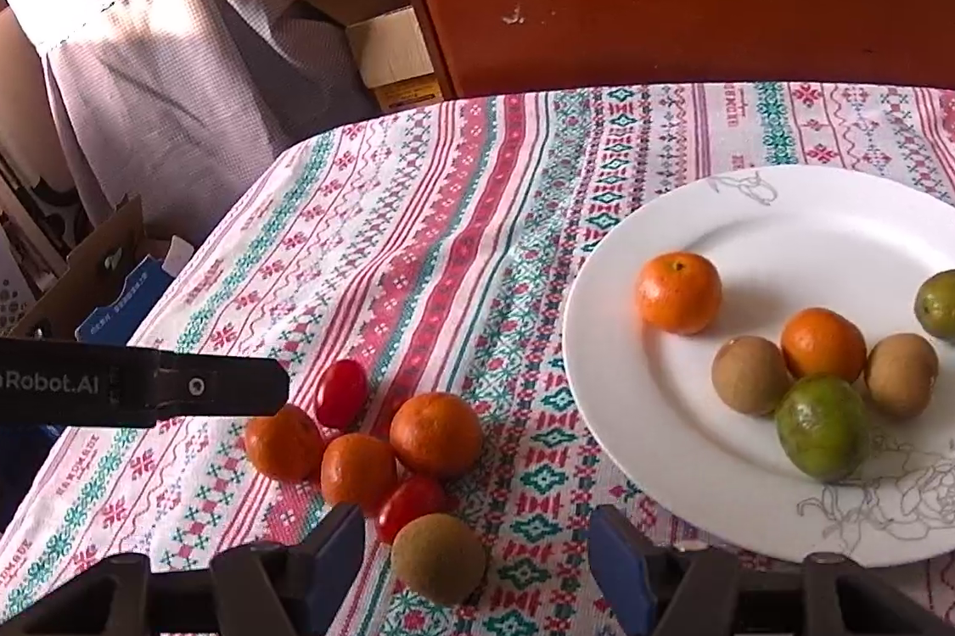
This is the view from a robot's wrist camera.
Operator: Suppose the planner flips the frame vertically. Which side, left or right, holds the green fruit at 822,420?
Robot: right
Operator: What sign is the green fruit at 822,420's horizontal offset from centre if rightward counts as positive, positive or negative?
Robot: positive
Operator: Counting pixel columns from the left edge, does the white plate at 789,236 come after the middle column?
Robot: yes
